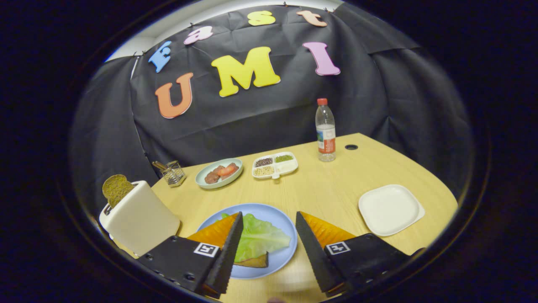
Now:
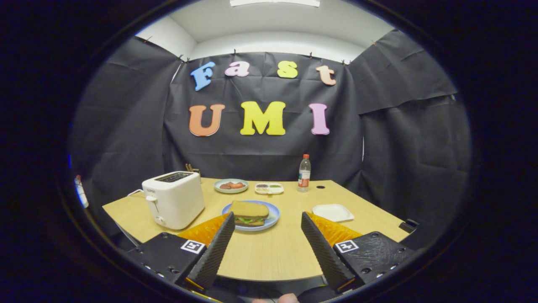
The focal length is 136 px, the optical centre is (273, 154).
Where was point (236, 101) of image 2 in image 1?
[204, 63]
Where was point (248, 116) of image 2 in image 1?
[224, 73]
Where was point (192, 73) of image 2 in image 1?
[150, 59]
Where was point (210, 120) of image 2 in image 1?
[180, 94]
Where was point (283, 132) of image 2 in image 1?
[277, 79]
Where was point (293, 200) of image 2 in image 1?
[317, 185]
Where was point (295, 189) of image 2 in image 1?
[316, 156]
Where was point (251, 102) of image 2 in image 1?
[223, 58]
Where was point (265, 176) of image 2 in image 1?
[269, 143]
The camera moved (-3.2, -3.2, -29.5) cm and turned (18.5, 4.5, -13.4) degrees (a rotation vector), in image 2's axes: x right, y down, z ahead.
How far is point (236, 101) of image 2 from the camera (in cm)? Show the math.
Same point in image 1: (204, 63)
Lens distortion: too large to triangulate
Estimated depth ≈ 102.6 cm
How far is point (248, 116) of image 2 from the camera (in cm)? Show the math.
Same point in image 1: (224, 73)
Lens distortion: too large to triangulate
Estimated depth ≈ 104.1 cm
